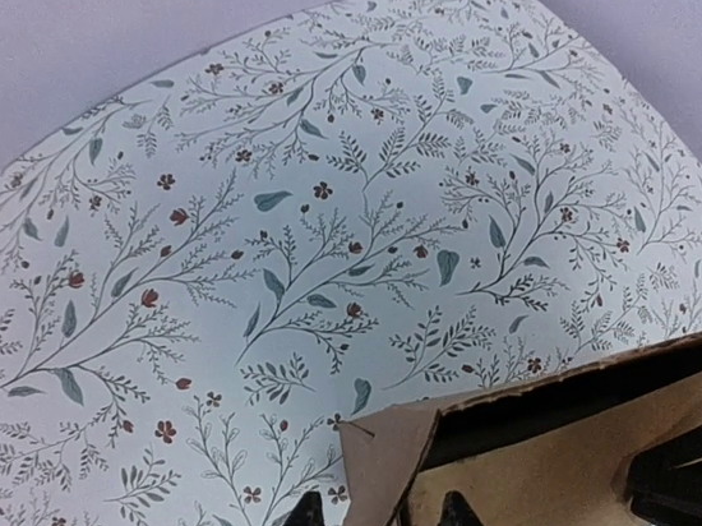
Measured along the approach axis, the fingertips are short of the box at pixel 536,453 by 4.1 cm.
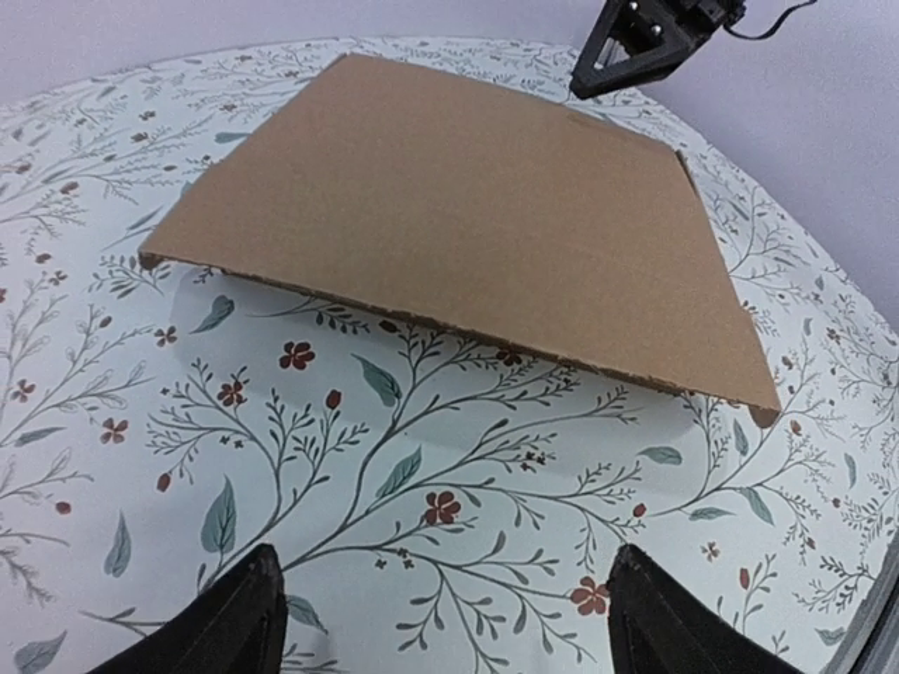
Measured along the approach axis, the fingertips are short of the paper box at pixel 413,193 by 14.3 cm.
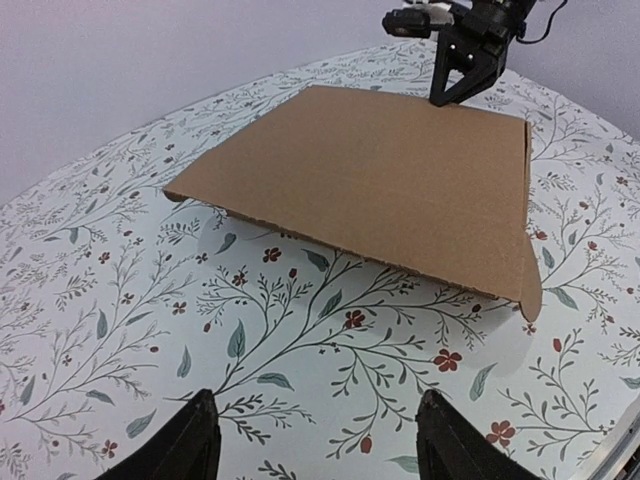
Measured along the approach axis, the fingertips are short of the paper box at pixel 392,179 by 17.5 cm.
